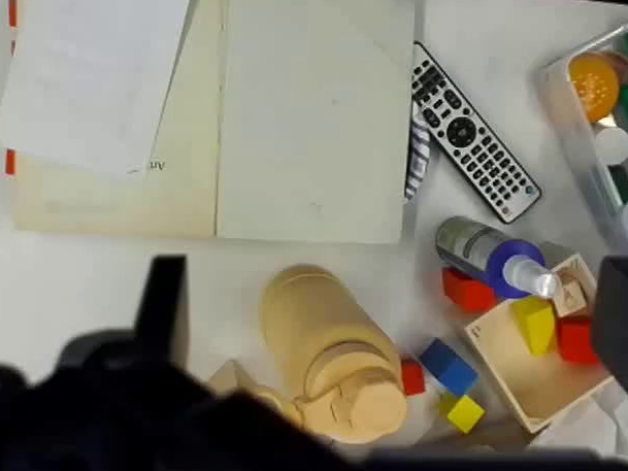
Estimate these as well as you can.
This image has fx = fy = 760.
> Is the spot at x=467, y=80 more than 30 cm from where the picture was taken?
Yes.
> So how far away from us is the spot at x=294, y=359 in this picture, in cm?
Roughly 59.8 cm.
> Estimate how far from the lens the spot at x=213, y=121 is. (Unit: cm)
Roughly 68.6 cm.
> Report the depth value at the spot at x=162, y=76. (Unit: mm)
Roughly 666 mm.
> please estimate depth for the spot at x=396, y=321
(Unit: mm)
Roughly 792 mm.
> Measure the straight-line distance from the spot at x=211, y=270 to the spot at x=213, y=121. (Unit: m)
Roughly 0.155 m.
